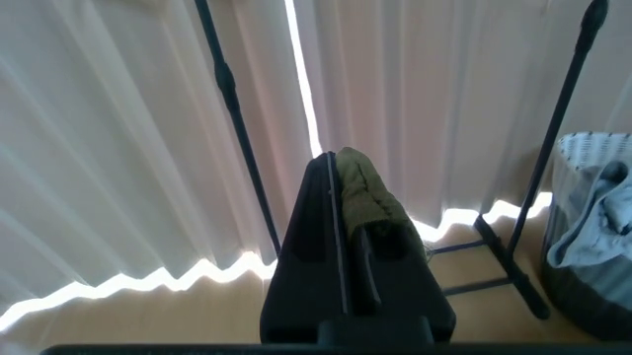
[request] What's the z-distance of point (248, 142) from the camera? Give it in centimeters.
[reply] The depth is 71.3 centimeters.
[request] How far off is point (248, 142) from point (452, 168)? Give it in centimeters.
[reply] Around 74.6 centimeters.
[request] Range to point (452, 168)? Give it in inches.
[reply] 43.9 inches from the camera.
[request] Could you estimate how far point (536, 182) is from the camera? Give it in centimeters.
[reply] The depth is 88.5 centimeters.
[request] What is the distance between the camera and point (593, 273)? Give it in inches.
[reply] Around 32.1 inches.
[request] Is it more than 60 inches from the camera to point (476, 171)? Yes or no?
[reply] No
